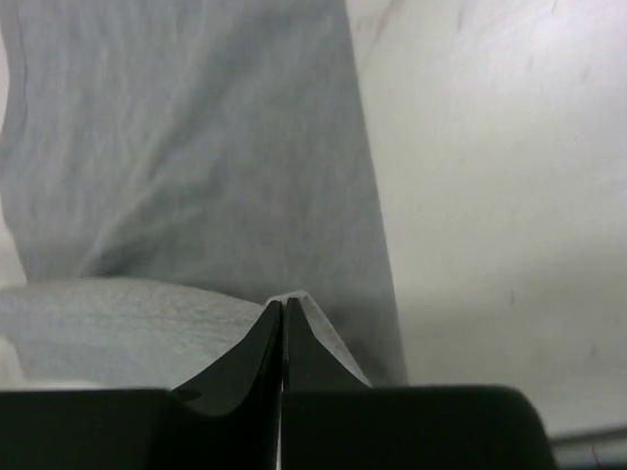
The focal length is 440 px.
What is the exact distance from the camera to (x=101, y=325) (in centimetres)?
32.1

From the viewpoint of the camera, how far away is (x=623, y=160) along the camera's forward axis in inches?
7.55

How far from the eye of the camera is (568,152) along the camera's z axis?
20.0 centimetres

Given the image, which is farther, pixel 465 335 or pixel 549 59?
pixel 465 335

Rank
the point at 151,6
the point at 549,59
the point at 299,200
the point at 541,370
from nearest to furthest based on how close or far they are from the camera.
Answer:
1. the point at 549,59
2. the point at 541,370
3. the point at 299,200
4. the point at 151,6

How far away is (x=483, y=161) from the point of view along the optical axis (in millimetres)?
216

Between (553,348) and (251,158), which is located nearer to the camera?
(553,348)

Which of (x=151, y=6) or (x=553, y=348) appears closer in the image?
(x=553, y=348)

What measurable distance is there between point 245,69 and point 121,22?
0.351ft

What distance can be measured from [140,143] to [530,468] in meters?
0.32

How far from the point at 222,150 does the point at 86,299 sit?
0.16 metres

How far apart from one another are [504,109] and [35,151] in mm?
356

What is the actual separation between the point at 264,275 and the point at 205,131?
0.328ft

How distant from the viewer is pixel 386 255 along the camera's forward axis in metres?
0.24

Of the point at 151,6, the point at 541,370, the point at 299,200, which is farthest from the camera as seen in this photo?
the point at 151,6

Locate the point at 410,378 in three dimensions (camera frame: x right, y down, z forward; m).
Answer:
(0.055, 0.083, 0.251)

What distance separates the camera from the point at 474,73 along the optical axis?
0.21m

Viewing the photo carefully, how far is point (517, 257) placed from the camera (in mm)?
216

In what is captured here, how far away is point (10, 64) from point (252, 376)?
15.69 inches

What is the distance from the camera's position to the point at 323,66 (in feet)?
0.79

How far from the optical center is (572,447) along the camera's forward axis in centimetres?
21.9

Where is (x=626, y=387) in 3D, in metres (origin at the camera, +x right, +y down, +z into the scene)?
(0.146, 0.071, 0.205)

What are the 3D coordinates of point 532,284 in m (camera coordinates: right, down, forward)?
(0.106, 0.024, 0.215)
